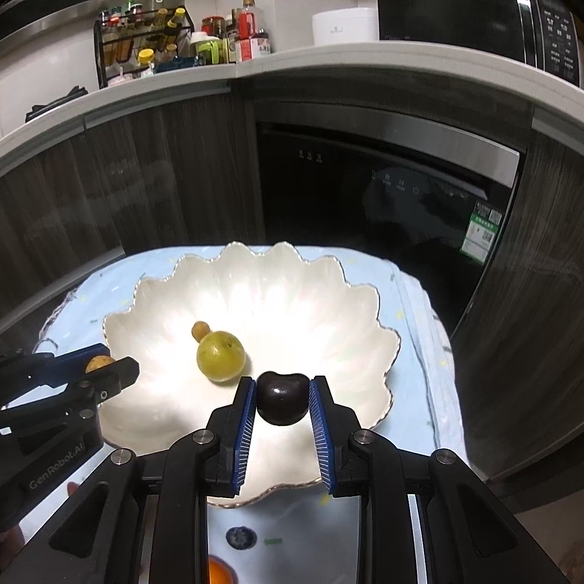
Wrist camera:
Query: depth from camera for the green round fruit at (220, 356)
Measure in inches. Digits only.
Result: 9.6
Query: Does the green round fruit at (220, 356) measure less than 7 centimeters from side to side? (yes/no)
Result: yes
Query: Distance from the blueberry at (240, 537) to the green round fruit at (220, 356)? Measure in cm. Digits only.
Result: 15.9
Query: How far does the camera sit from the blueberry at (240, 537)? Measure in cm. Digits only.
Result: 15.7
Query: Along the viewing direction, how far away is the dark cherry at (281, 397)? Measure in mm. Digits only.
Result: 118
